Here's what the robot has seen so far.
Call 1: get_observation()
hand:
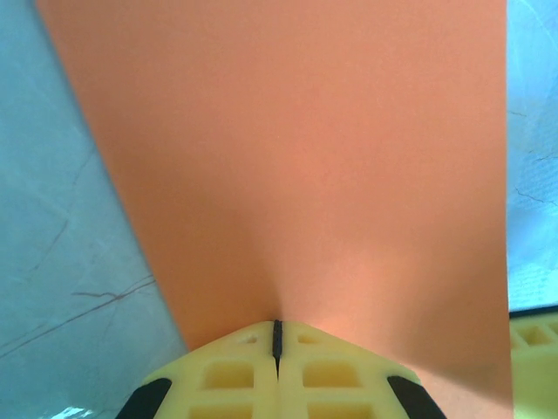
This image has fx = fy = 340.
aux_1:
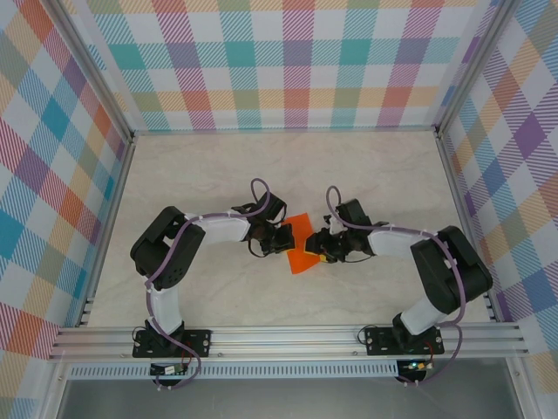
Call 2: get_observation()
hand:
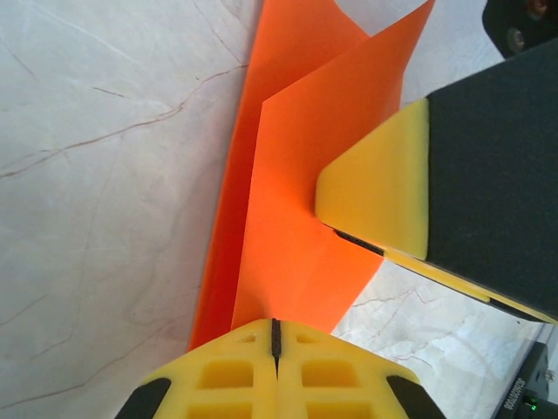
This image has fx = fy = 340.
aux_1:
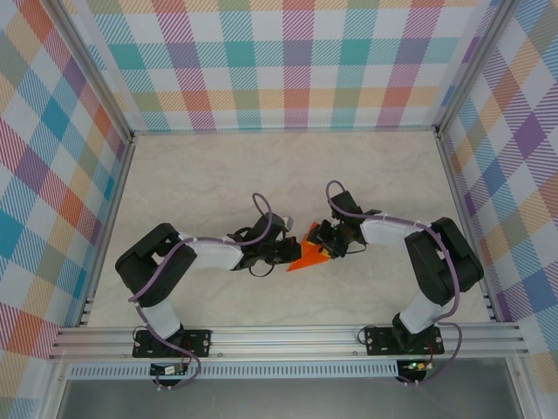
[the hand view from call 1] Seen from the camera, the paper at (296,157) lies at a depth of 77 mm.
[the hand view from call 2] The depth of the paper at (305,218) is 118 mm.
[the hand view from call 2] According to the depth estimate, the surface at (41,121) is 74 mm from the camera.
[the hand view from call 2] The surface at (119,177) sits 85 mm from the camera.
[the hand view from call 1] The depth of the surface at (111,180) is 57 mm.
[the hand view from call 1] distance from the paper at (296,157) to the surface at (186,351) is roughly 51 mm
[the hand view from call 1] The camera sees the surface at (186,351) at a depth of 79 mm.
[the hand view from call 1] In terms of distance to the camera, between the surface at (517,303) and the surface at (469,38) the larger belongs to the surface at (517,303).
